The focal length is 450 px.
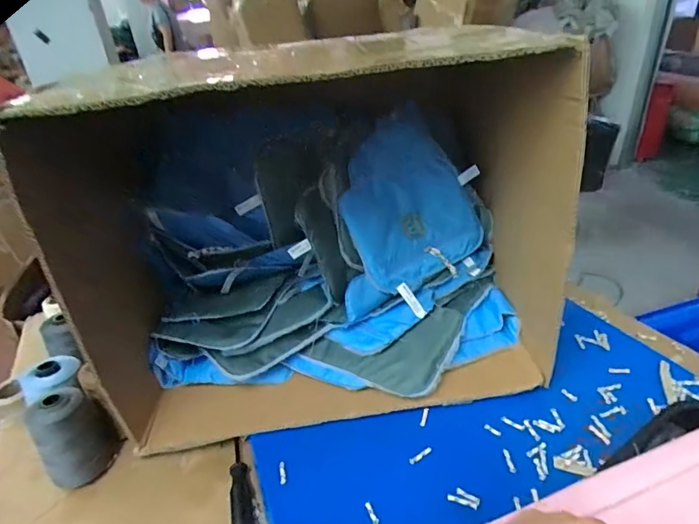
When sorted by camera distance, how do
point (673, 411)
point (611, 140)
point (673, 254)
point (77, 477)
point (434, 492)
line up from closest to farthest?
1. point (673, 411)
2. point (434, 492)
3. point (77, 477)
4. point (673, 254)
5. point (611, 140)

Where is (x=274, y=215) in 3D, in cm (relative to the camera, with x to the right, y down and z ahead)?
(-11.4, -7.1, 69.1)

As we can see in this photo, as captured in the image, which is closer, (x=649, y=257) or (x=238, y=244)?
(x=238, y=244)

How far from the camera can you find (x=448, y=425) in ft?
1.850

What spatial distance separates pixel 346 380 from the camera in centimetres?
61.1

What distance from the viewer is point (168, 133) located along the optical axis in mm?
600

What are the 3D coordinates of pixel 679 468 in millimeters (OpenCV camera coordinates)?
(243, 152, 330)

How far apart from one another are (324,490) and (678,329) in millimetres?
832

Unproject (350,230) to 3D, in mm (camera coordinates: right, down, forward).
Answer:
(2, -46, 661)

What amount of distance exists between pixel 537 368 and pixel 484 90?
0.457 m

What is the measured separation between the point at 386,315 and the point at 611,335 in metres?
0.337

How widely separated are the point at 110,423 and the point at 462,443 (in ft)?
1.408

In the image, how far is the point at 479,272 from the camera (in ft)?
2.374

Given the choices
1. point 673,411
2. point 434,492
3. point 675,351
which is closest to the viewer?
point 673,411

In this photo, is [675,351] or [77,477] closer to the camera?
[77,477]

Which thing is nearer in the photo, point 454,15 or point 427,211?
point 427,211

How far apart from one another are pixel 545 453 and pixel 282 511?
30.0cm

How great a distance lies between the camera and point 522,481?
0.492 meters

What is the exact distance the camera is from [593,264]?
1891 mm

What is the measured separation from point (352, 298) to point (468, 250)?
22.1 centimetres

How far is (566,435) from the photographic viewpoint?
53.2 cm

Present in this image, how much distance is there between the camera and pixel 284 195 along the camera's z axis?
68.6 cm

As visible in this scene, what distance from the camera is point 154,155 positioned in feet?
1.970
